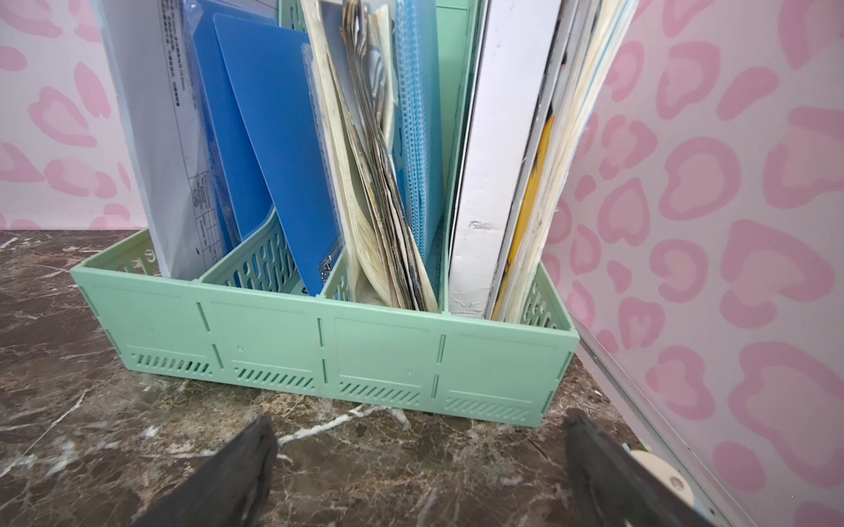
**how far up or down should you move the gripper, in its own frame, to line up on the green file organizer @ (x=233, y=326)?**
3.7 cm down

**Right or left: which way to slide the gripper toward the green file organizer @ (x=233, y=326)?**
left

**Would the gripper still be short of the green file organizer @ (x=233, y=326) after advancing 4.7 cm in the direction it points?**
yes

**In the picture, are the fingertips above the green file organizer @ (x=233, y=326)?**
no

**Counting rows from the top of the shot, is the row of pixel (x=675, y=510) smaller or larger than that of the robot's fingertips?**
larger

